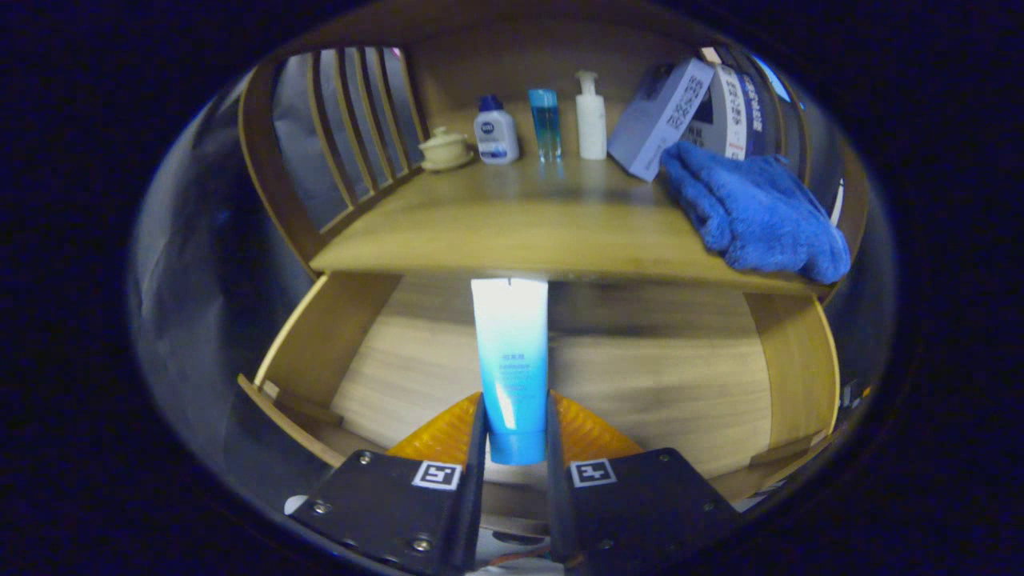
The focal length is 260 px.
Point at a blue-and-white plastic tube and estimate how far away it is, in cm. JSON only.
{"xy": [510, 360], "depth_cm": 12.4}
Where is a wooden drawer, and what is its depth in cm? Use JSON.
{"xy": [559, 376], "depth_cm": 22.7}
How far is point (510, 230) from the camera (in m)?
0.20
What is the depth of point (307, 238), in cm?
20.6
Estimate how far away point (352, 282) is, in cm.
26.3
